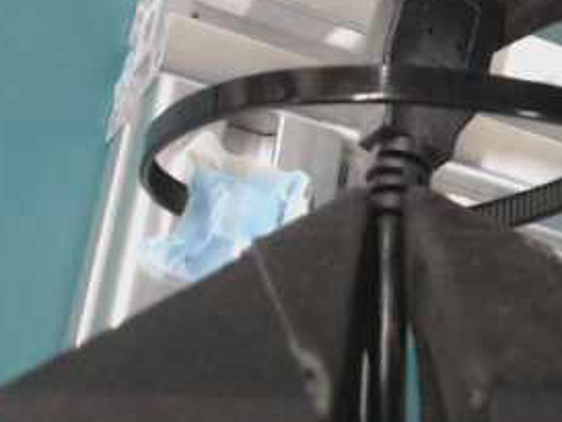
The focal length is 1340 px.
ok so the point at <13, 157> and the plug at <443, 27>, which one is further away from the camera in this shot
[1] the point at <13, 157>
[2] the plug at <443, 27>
1
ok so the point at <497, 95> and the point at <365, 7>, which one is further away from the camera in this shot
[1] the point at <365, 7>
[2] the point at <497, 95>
1
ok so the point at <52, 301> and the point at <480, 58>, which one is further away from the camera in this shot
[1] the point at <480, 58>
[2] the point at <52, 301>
2
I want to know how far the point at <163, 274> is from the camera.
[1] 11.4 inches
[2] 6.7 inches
2
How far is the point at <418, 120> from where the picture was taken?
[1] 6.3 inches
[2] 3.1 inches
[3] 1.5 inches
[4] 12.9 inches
1
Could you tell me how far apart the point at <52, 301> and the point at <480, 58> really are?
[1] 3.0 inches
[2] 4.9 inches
1
